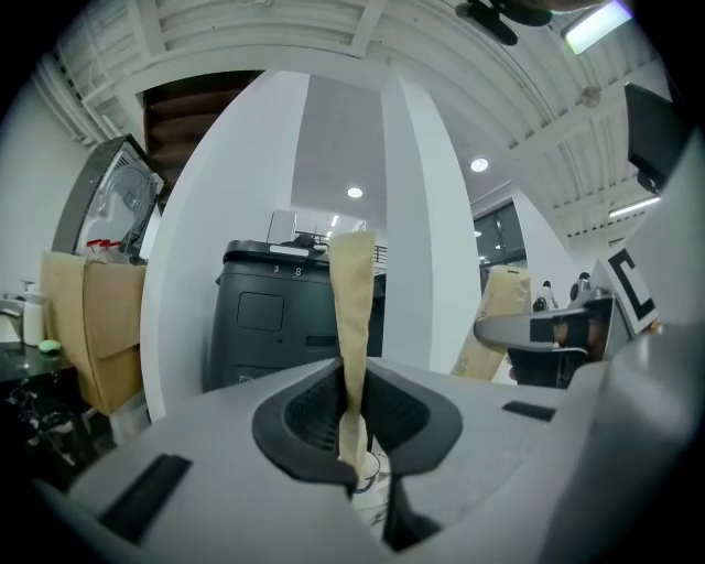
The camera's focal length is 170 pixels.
At what distance from the camera does the surface at (x=311, y=163) appear?
4.2m.
ok so the surface at (x=262, y=206) and the surface at (x=399, y=294), which one is further away from the camera in this shot
The surface at (x=262, y=206).
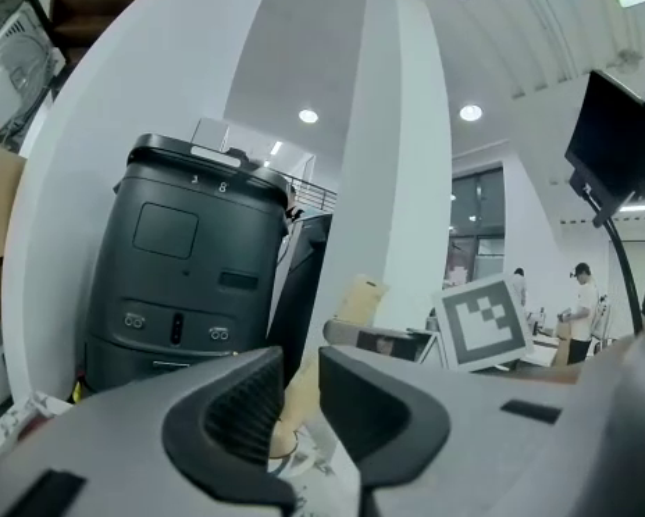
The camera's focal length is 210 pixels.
At what distance from the camera does the surface at (x=292, y=74) appear?
3.6m.
ok so the surface at (x=357, y=221) and the surface at (x=245, y=138), which one is further away from the camera in this shot
The surface at (x=245, y=138).
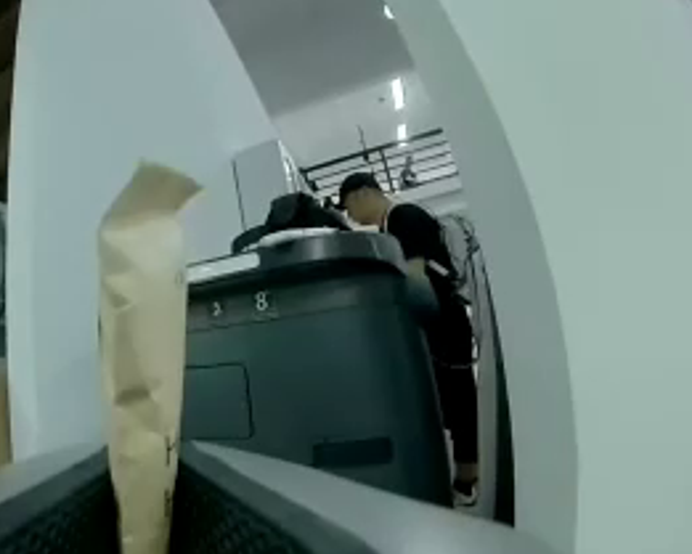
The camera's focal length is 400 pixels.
At what distance from the camera does the surface at (x=385, y=290) appear?
0.7m.
ok so the surface at (x=404, y=11) and the surface at (x=385, y=144), which one is further away from the camera in this shot
The surface at (x=385, y=144).
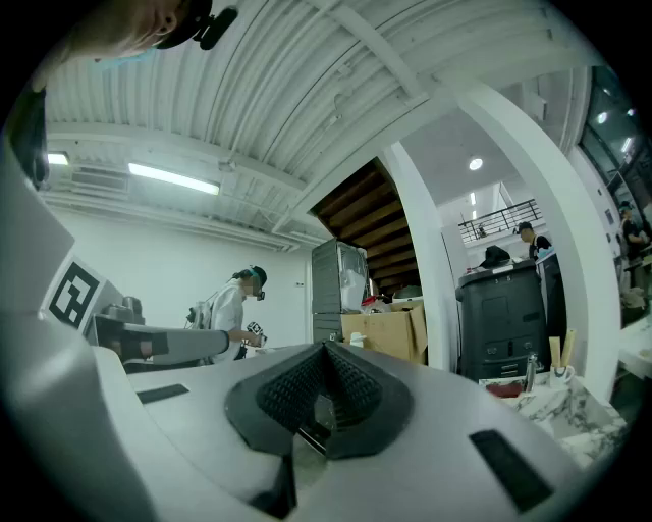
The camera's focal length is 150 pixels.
At what distance from the camera does the surface at (x=347, y=254) appear?
1.7m.
ok so the surface at (x=228, y=215) and the surface at (x=240, y=194), which one is further away from the camera in this shot
The surface at (x=228, y=215).
